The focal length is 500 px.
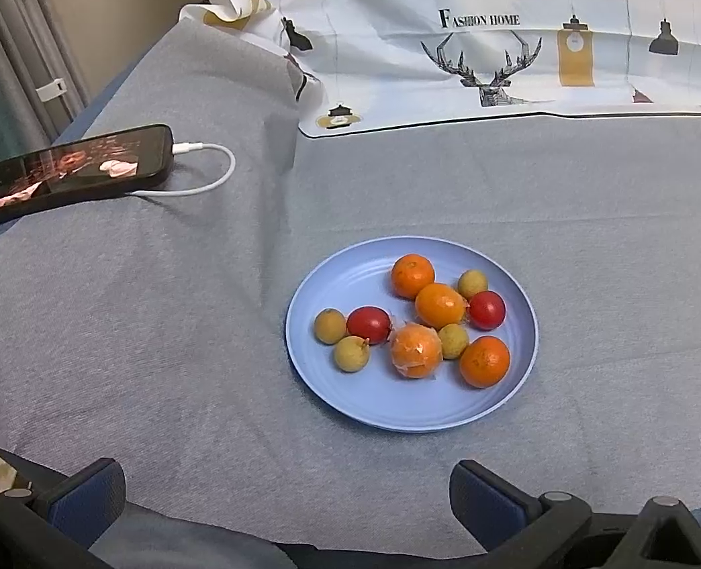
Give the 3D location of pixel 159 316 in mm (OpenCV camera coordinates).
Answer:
(-116, 18, 288)

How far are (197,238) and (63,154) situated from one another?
0.135 meters

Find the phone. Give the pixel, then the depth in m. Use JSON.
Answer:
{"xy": [74, 174], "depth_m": 0.318}

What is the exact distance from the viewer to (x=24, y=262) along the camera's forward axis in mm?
264

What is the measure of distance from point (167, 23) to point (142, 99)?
2.009 feet

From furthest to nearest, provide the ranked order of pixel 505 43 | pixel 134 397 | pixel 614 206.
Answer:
pixel 505 43 → pixel 614 206 → pixel 134 397

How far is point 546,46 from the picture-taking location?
0.678 m

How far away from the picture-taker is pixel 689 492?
0.287 meters

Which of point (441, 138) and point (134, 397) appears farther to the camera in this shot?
point (441, 138)

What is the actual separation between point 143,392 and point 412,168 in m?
0.434

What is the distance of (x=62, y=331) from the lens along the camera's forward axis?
241mm

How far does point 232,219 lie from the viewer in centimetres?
40.0

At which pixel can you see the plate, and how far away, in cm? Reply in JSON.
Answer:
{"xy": [305, 325], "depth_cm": 40.3}

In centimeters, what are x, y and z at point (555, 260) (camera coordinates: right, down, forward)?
(20.3, -2.7, 46.5)

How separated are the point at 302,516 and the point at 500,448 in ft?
0.493

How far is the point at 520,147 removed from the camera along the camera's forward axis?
1.970 feet

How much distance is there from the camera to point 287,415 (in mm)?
333

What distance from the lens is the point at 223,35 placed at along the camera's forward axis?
0.475 m

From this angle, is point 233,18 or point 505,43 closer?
point 233,18
